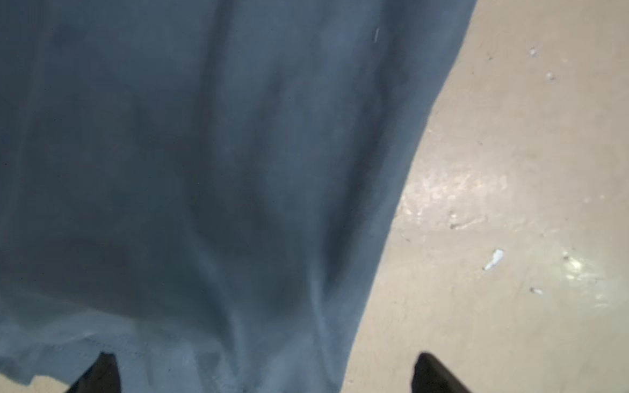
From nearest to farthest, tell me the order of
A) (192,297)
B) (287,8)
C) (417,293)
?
(287,8), (192,297), (417,293)

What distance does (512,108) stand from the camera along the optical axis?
0.449ft

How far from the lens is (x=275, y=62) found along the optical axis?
0.116 metres

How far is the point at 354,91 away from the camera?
0.124 metres

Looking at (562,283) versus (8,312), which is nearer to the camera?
(8,312)

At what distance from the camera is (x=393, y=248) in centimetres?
14.7

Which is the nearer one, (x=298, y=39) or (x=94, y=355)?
(x=298, y=39)

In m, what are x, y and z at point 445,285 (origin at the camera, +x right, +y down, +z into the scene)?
(0.051, 0.032, 0.156)

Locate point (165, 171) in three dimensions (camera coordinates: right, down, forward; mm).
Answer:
(-54, -9, 123)

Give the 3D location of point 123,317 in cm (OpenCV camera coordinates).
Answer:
(-7.4, 4.3, 13.3)

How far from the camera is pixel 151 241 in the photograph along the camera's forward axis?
12.9 centimetres

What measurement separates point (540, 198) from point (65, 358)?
0.196 m

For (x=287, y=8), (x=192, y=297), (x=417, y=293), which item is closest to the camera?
(x=287, y=8)

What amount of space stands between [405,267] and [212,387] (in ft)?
0.296

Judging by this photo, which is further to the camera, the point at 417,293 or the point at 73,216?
the point at 417,293

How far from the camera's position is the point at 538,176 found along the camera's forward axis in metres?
0.147

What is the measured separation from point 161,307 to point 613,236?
0.581 feet

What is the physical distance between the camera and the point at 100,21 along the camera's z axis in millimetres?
105

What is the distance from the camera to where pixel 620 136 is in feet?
0.481

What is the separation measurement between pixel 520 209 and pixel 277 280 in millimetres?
96

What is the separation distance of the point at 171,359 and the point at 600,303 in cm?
17.6

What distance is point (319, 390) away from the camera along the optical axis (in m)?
0.157

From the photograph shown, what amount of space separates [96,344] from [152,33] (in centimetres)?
11.6
